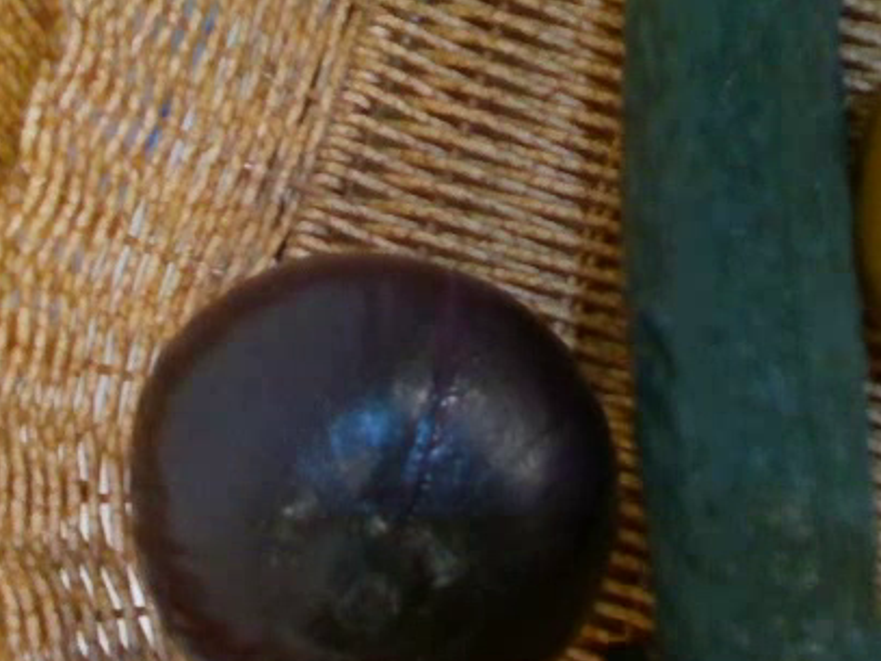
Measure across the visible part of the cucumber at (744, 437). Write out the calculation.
Actual size ≈ 3.5 cm
Edge pixels: (642, 447), (866, 427)
Apparent size = √((866 − 642)² + (447 − 427)²) = 225 px
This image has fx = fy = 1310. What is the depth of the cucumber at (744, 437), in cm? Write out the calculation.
Distance = focal length × actual size / apparent size = 1310 × 3.5 / 225 = 20.4 cm
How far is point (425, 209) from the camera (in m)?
0.27
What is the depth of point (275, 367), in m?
0.20
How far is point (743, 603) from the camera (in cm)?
19.0
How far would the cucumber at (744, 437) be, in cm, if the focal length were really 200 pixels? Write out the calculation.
Distance = focal length × actual size / apparent size = 200 × 3.5 / 225 = 3.1 cm
